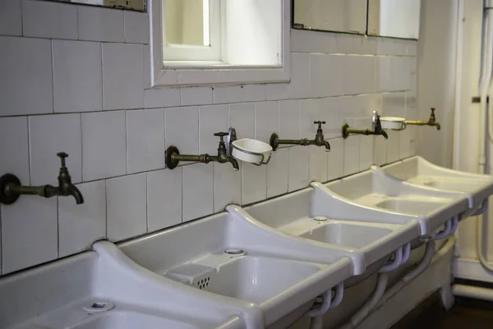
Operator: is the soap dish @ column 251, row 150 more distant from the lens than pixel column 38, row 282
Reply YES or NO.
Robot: YES.
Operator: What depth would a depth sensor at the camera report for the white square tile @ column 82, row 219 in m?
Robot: Its depth is about 2.34 meters.
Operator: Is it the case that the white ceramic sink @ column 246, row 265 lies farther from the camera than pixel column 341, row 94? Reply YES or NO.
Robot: NO.
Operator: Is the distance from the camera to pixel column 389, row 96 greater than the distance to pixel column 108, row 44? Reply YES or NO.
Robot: YES.
